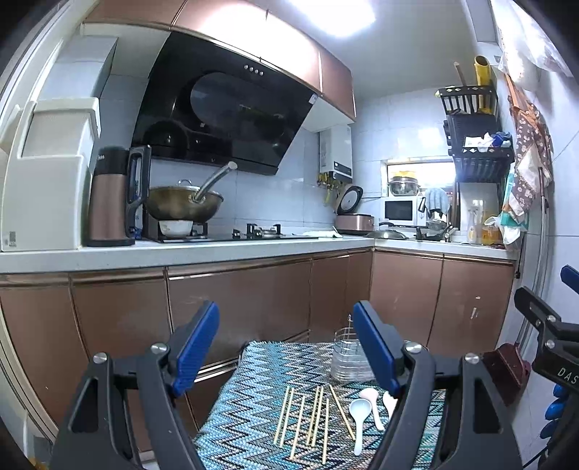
* **camera-to-chopsticks @ (312, 419) distance:** 36 centimeters
* **camera-to-surface at (266, 184) distance:** 142 centimeters
* **camera-to-holder @ (349, 356) distance:** 48 centimeters
* **camera-to-surface at (453, 286) distance:** 95 centimeters
* **camera-to-surface at (413, 232) distance:** 157 centimeters
* **camera-to-surface at (282, 405) distance:** 41 centimeters
